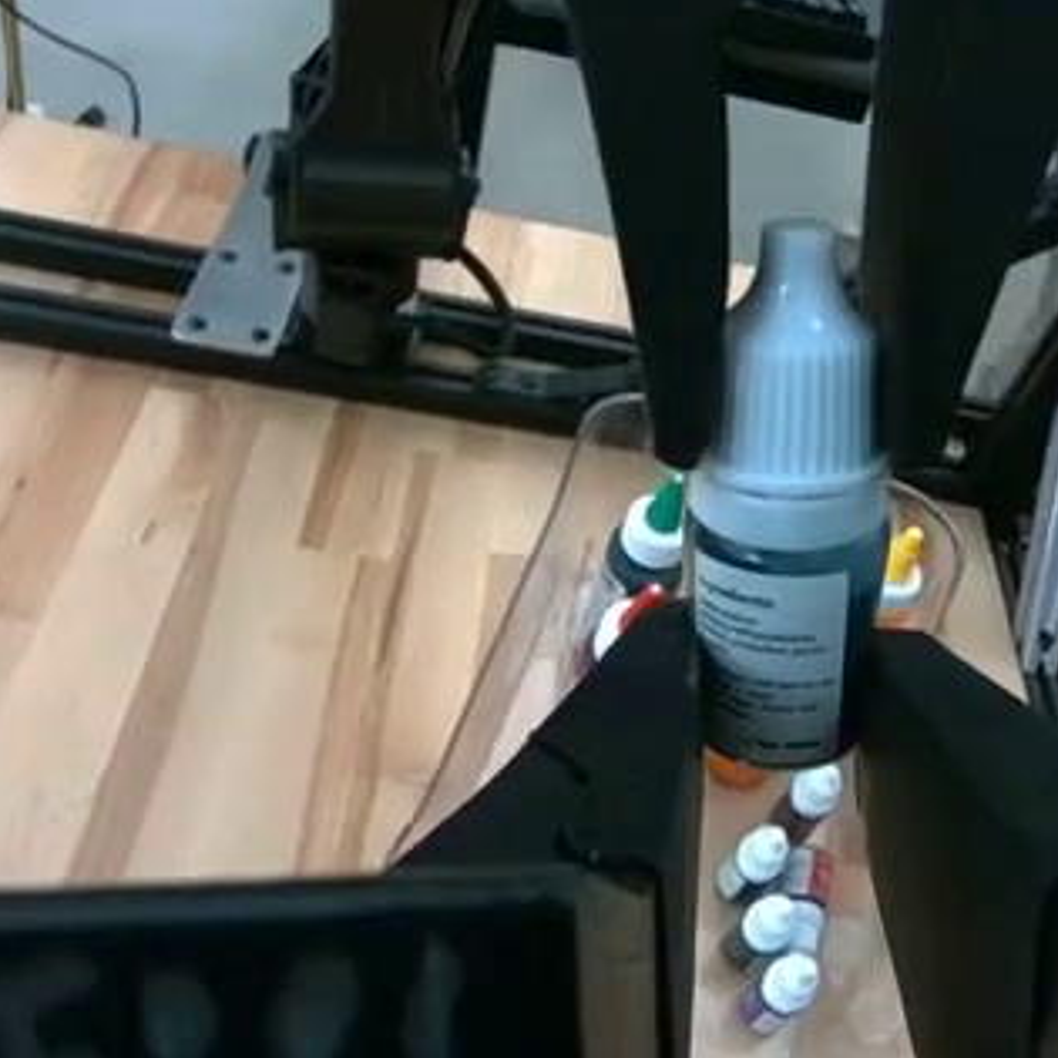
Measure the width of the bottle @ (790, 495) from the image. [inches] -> 0.6
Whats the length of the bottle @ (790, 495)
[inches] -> 1.9
